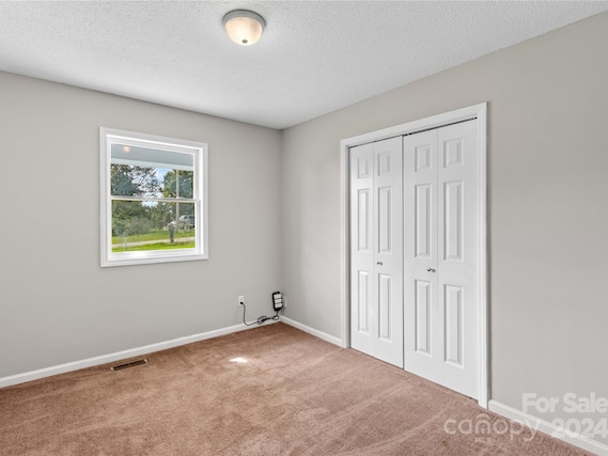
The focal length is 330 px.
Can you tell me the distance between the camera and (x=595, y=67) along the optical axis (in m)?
2.01

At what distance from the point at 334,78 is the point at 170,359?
3.00 meters

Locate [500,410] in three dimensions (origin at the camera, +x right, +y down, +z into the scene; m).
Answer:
(1.36, 1.27, 2.37)

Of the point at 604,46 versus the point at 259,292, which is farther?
the point at 259,292

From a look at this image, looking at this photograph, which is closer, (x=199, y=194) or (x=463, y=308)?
(x=463, y=308)

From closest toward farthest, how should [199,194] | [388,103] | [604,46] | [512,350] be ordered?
[604,46] → [512,350] → [388,103] → [199,194]

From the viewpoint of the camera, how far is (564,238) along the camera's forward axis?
212cm

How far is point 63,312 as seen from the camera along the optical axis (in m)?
2.85

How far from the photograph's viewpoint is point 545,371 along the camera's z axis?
7.21 ft

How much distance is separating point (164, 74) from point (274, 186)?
196 centimetres

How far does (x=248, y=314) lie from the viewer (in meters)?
4.10

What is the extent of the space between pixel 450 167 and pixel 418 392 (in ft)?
5.88

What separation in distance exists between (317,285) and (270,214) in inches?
44.5

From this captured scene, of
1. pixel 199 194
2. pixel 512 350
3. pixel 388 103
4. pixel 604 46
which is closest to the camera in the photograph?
pixel 604 46

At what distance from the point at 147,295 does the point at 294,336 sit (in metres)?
1.67

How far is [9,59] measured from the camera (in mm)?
2376

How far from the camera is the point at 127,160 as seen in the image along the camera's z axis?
3.32 metres

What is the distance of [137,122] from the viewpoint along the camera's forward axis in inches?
128

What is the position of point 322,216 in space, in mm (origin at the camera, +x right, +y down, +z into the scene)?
(203, -134, 3812)

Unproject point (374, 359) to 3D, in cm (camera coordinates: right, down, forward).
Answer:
(68, 127, 325)

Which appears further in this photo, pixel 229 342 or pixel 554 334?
pixel 229 342

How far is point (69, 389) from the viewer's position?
257cm

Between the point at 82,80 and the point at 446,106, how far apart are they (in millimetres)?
3031
